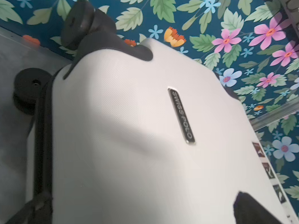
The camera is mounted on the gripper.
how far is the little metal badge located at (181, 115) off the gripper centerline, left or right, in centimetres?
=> 3.9 cm to the right
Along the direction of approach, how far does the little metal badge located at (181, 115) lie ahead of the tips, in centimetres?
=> about 10.6 cm
